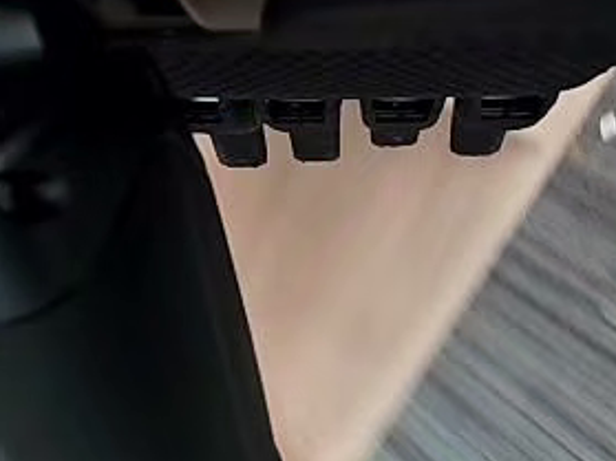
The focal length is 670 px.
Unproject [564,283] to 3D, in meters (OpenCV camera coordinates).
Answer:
(0.236, 0.048, 0.593)

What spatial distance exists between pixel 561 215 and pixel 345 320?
0.238m

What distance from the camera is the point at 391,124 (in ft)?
0.357

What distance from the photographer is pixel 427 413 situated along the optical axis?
675 millimetres

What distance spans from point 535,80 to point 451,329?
24.02 inches

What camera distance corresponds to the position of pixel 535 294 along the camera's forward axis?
2.000 feet

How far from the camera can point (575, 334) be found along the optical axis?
0.581m

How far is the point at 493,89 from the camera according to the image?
79 millimetres

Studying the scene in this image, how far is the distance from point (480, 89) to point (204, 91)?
0.032 meters

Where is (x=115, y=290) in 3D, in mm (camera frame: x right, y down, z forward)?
(-15, 5, 54)

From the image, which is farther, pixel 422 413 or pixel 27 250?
pixel 422 413

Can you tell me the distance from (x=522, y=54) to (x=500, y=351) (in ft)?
1.966

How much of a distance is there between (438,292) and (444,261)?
0.032m

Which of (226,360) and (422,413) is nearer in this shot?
(226,360)

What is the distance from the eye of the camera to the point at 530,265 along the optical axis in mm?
616

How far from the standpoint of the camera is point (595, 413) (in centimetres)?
56.2

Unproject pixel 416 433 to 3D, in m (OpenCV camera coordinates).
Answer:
(0.114, 0.216, 0.682)

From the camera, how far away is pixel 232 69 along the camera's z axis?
0.232 feet

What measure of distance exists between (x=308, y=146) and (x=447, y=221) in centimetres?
51.3

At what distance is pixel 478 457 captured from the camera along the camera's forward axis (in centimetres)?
63.2

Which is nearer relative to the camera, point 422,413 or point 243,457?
point 243,457
